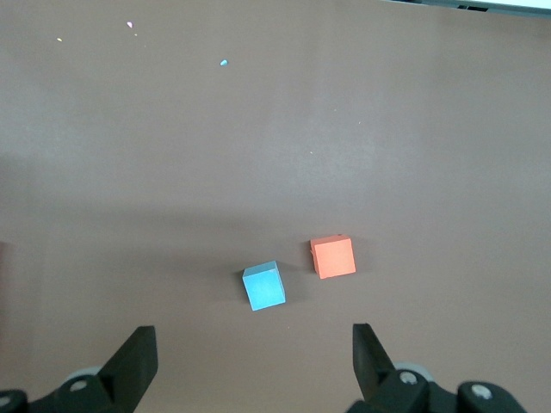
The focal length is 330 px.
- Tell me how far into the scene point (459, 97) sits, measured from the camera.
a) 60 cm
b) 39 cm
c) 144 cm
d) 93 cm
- a) 60 cm
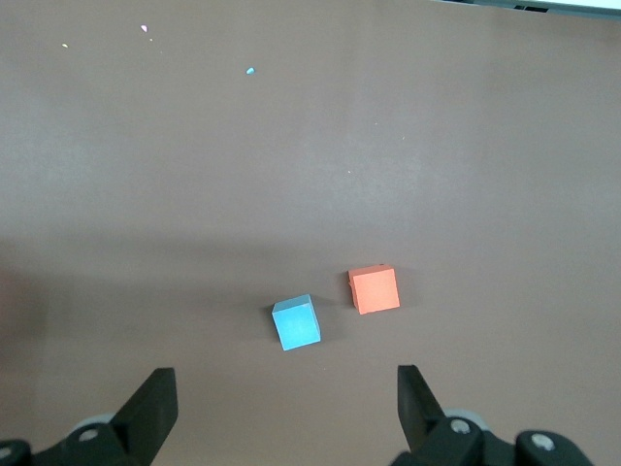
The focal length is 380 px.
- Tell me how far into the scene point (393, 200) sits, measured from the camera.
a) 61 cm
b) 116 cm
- a) 61 cm
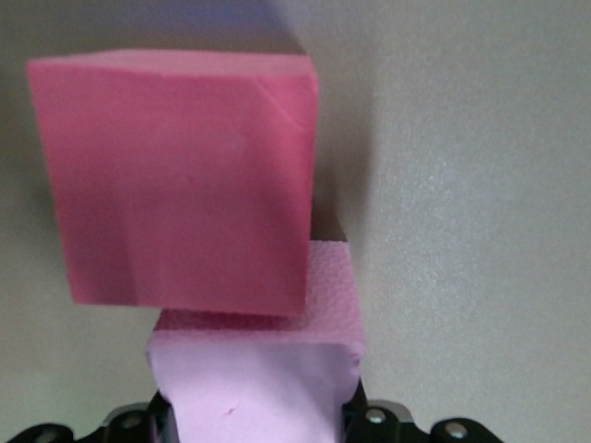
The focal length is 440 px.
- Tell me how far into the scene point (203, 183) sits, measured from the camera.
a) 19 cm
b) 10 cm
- b) 10 cm
